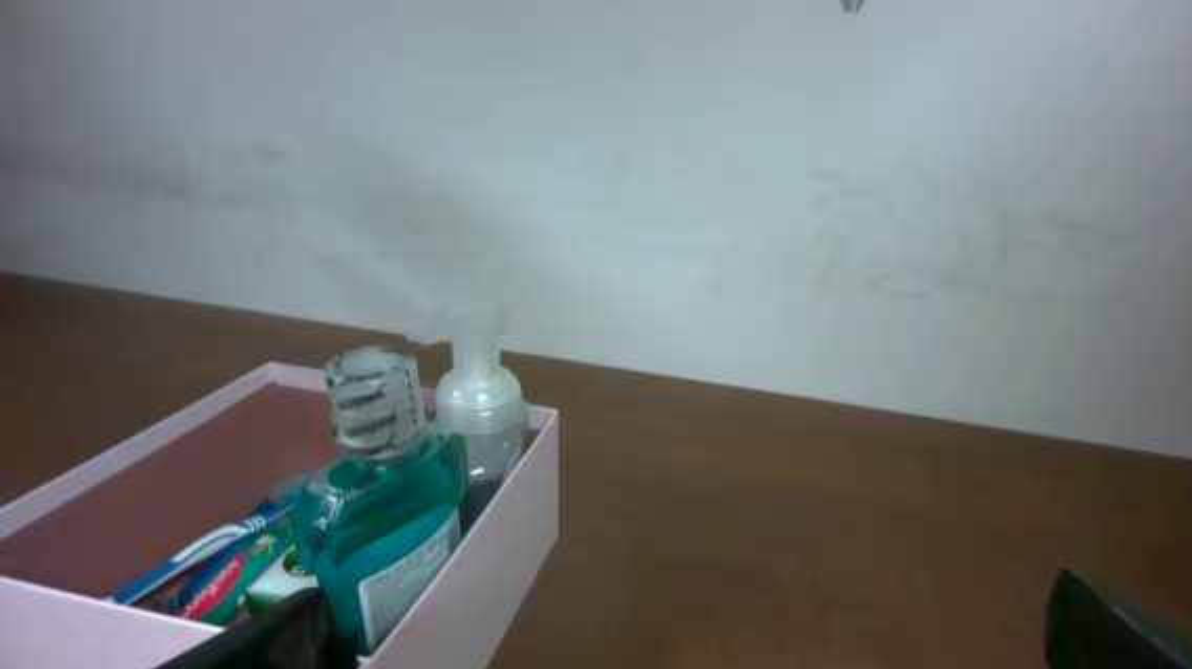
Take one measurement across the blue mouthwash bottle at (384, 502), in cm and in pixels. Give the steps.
Physical size ~ 6.4 cm
Edges: (305, 484), (458, 520)
Apparent size = sqrt((458 - 305)**2 + (520 - 484)**2) = 157 px
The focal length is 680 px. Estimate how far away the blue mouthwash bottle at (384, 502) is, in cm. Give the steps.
Depth = focal length * physical size / apparent size = 680 * 6.4 / 157 = 27.7 cm
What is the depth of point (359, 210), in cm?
67.3
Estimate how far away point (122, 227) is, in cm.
74.2
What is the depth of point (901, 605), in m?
0.40
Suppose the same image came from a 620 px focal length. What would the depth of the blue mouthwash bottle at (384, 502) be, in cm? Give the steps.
Depth = focal length * physical size / apparent size = 620 * 6.4 / 157 = 25.3 cm
